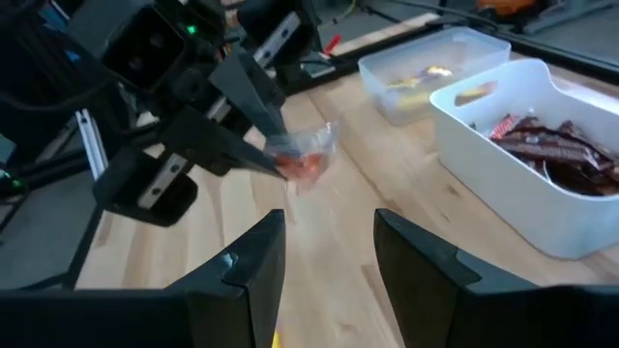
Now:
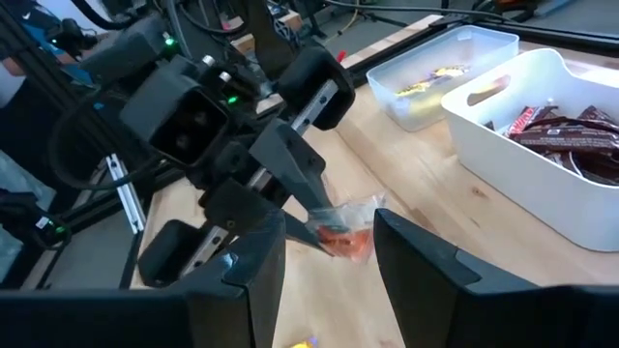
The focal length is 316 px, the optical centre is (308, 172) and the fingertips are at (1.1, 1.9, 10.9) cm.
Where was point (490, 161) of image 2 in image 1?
[469, 162]
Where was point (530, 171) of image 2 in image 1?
[506, 175]
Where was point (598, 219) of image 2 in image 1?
[561, 227]
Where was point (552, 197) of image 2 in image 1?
[523, 202]
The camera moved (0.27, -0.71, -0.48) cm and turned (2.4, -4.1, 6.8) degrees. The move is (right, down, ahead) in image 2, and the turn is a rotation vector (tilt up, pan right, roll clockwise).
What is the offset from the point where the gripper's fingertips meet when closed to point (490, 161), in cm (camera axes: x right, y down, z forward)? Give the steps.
In image 1: (469, 162)
Lens distortion: small
With the camera's turn undone = (469, 162) rotated by (-2.4, 4.1, -6.8) degrees = (497, 154)
Shift in x = 497 - 490 = 7 px, too small to triangulate
Depth by eye ≈ 30.8 cm
Right of the camera ≈ 18.0 cm
Down from the camera ≈ -1.0 cm
Offset = (right, down, depth) - fingertips = (18.0, -1.0, 30.8) - (1.1, 1.9, 10.9) = (16.9, -2.9, 19.9) cm
Between the fingers? no
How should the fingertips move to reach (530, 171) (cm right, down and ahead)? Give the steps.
In image 1: (506, 175)
Lens distortion: small
With the camera's turn undone = (506, 175) rotated by (-2.4, 4.1, -6.8) degrees = (539, 163)
Shift in x = 539 - 530 = 9 px, too small to triangulate
Depth by eye ≈ 25.7 cm
Right of the camera ≈ 18.3 cm
Down from the camera ≈ -0.1 cm
Offset = (right, down, depth) - fingertips = (18.3, -0.1, 25.7) - (1.1, 1.9, 10.9) = (17.2, -2.0, 14.8) cm
Between the fingers? no
